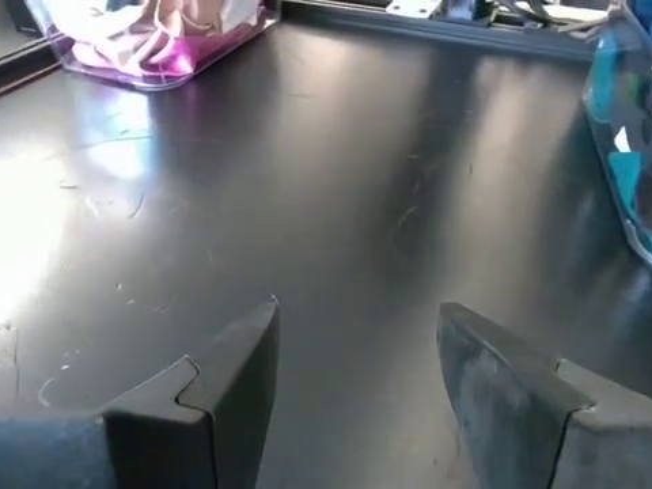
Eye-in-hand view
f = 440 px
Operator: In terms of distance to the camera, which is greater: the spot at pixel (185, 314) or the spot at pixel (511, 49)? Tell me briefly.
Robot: The spot at pixel (511, 49), I'd say.
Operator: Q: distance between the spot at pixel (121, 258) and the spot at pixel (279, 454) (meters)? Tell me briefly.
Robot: Close to 0.146m.
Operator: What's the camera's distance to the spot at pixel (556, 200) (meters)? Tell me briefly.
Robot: 0.285m, roughly.
